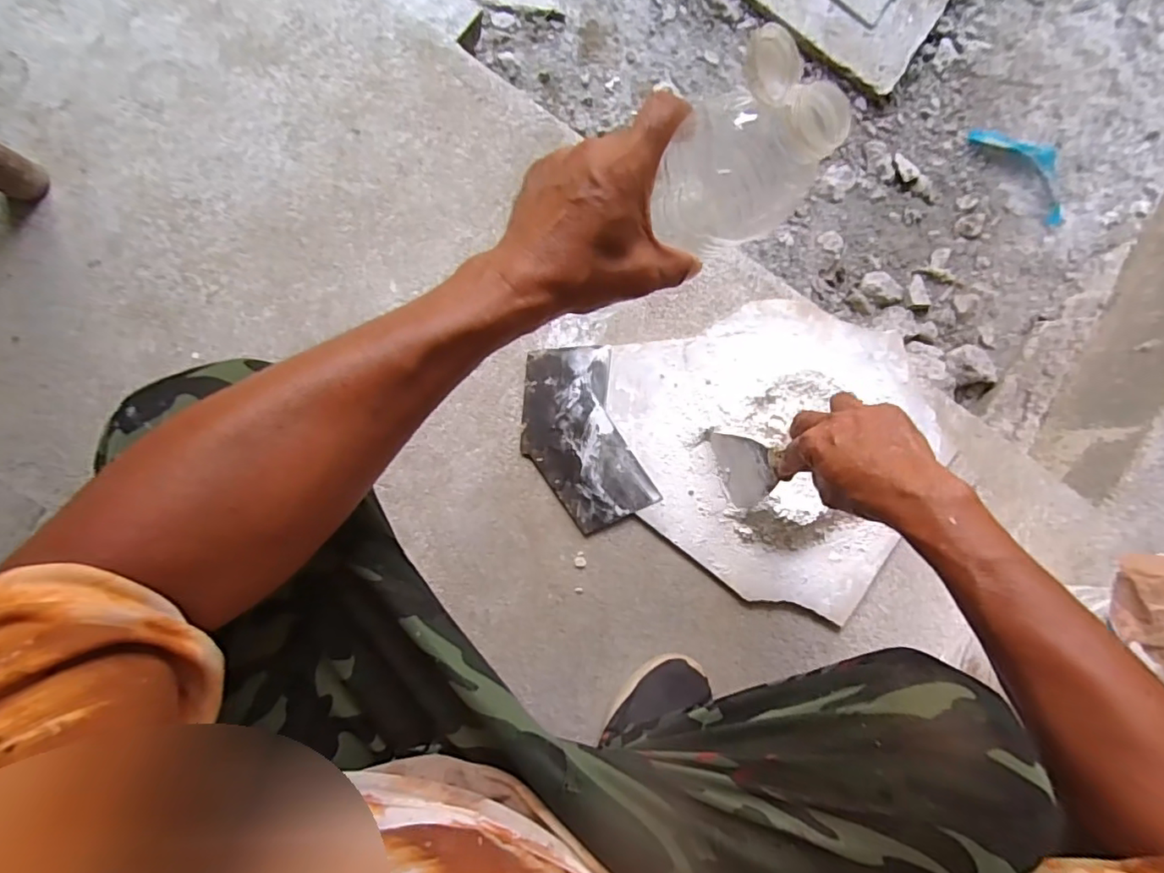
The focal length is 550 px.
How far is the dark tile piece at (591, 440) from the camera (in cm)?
64.4
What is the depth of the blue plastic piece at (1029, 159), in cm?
99.3
